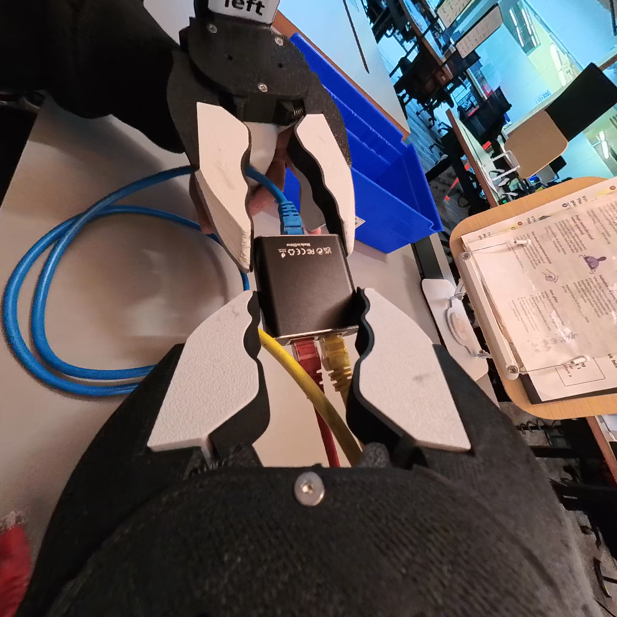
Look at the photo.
does the point at 425,241 sit closer to the lens than the point at 314,105 does
Answer yes or no. Answer: no
does the point at 519,146 sit closer to the lens than the point at 429,379 does
Answer yes or no. Answer: no
does the point at 557,14 sit closer to the lens than the point at 1,443 does
Answer yes or no. Answer: no
